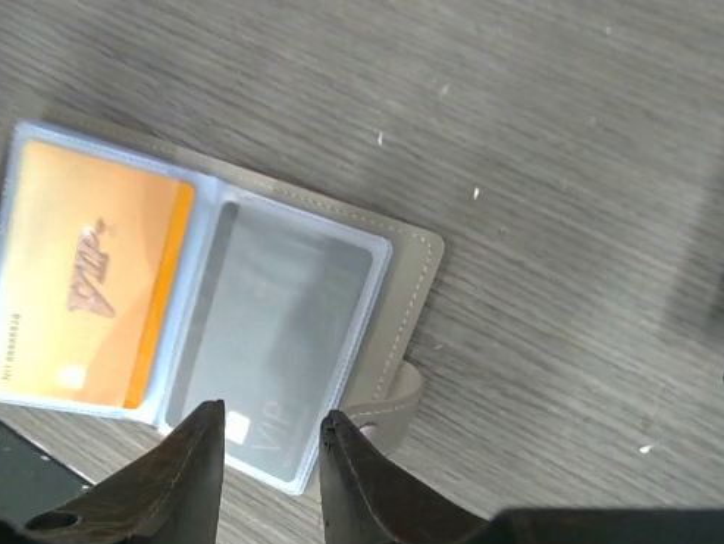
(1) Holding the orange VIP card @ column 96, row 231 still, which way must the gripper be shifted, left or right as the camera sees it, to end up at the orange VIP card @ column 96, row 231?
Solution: left
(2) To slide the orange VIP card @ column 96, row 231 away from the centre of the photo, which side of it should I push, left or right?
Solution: right
